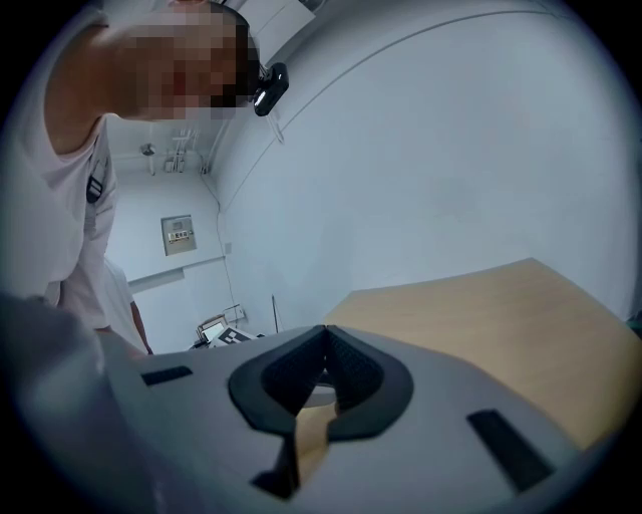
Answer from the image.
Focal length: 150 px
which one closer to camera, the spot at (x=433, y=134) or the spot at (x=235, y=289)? The spot at (x=433, y=134), it seems.
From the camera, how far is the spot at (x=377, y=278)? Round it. Close to 0.83 m.
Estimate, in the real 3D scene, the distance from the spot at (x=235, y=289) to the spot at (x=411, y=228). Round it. approx 2.35 m
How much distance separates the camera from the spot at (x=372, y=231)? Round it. The camera is 0.79 m from the spot at (x=372, y=231).
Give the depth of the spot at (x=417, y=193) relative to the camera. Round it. 0.61 m.
